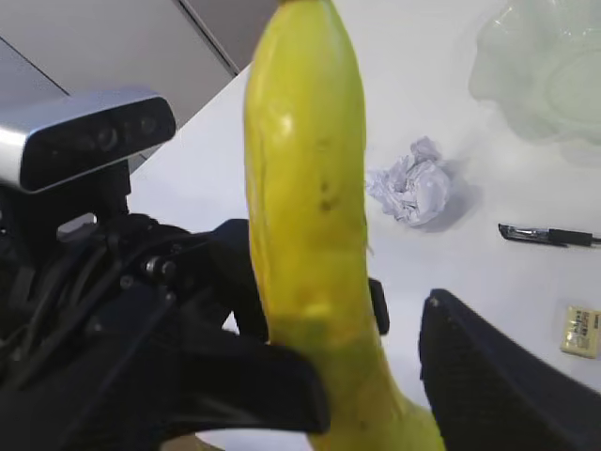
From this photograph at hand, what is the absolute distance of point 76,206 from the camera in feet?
0.601

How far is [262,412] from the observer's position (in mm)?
122

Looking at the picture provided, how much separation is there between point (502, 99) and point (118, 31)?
92.4cm

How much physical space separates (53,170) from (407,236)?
34.0 cm

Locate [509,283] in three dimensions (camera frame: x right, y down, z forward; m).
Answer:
(0.169, 0.061, 0.377)

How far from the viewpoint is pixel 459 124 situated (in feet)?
1.589

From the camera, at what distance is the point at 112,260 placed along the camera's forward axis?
172 millimetres

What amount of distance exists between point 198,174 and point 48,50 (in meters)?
0.682

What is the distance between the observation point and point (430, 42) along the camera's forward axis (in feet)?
1.868

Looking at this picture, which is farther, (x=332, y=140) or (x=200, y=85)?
(x=200, y=85)

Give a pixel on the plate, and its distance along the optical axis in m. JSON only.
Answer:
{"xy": [544, 66], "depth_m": 0.465}

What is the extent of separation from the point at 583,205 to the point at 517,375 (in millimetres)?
364

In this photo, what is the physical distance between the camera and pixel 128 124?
0.179 metres

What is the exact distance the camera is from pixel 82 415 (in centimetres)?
6.9

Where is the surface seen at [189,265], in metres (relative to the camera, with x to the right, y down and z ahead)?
(-0.043, 0.022, 0.176)

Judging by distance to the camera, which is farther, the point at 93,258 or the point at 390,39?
the point at 390,39

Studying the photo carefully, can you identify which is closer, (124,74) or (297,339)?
(297,339)

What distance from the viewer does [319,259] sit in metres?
0.117
